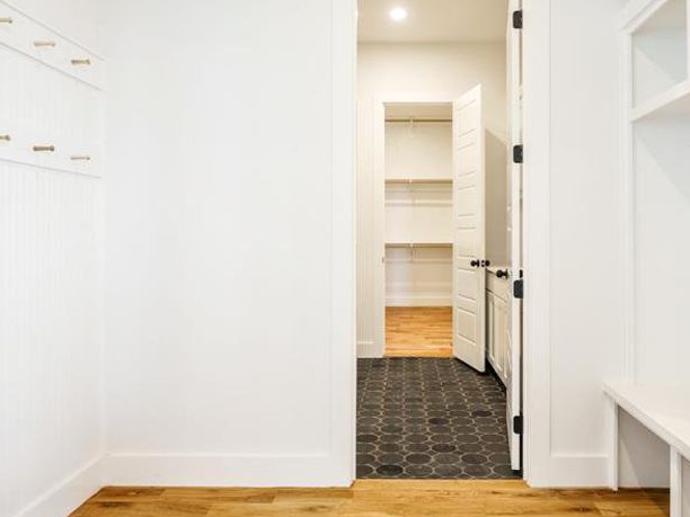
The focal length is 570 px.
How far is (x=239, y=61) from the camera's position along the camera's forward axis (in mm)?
2625

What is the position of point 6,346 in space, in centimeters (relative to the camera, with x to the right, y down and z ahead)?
(-115, 30, 213)

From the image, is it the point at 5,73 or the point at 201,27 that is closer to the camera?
the point at 5,73

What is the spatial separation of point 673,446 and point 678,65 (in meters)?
1.60

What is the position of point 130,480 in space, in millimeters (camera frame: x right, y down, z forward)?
(-944, 990, 2740)

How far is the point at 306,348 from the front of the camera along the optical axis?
2639 mm

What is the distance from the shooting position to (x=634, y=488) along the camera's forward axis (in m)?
2.45

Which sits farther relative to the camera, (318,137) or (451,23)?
(451,23)

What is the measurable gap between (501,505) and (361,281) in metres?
3.10

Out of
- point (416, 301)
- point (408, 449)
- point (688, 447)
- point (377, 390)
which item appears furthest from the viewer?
point (416, 301)

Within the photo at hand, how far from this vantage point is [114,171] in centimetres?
272

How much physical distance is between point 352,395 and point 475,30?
12.1 ft

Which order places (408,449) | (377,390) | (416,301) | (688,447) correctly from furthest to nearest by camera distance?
(416,301) → (377,390) → (408,449) → (688,447)

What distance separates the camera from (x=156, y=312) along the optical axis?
2.72 meters

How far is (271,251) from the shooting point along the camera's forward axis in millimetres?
2646

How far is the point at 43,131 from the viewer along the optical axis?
7.50 ft

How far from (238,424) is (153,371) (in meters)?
0.45

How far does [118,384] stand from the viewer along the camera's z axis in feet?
9.02

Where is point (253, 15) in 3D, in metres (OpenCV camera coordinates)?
(-0.41, -1.11, 2.60)

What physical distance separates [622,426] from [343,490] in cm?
127

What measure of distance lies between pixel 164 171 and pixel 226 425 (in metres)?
1.18

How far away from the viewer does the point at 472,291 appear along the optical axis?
15.4ft

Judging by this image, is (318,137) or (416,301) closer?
(318,137)
